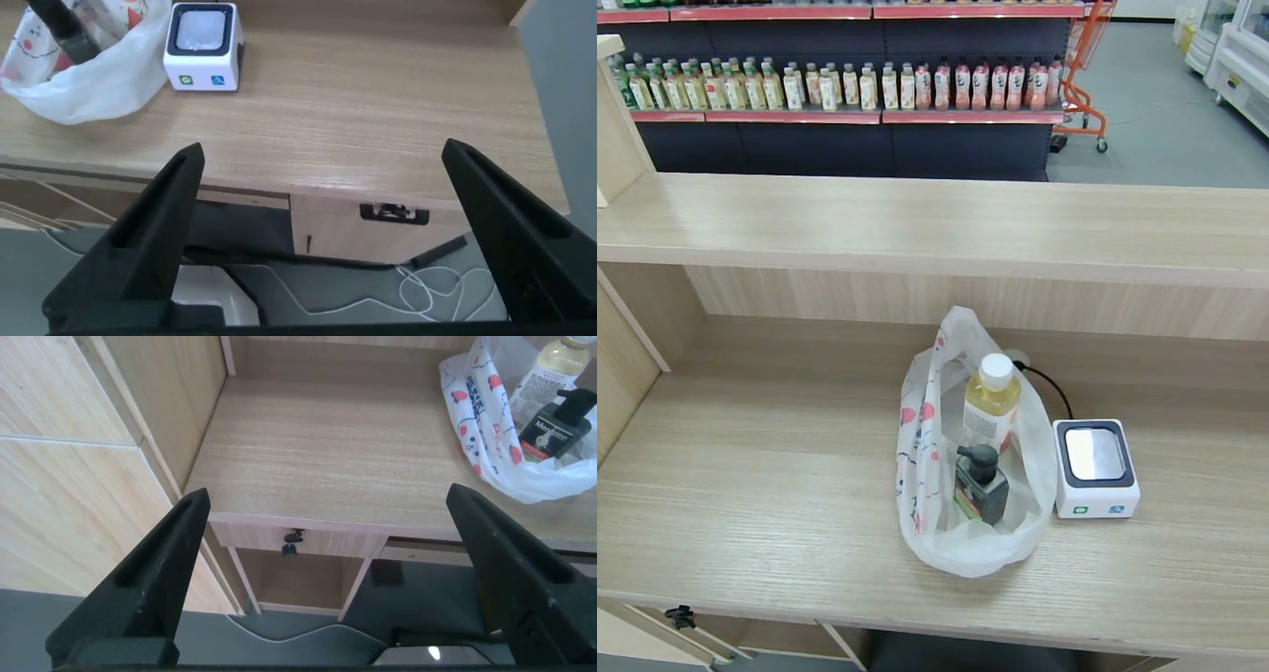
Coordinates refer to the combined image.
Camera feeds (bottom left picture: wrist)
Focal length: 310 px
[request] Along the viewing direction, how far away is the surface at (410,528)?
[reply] Around 412 mm
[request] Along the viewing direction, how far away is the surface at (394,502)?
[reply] Around 432 mm
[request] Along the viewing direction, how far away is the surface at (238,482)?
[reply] Around 447 mm
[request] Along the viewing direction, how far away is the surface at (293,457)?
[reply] Around 475 mm
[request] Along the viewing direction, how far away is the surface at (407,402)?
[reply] Around 551 mm
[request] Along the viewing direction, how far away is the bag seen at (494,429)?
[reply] Around 431 mm
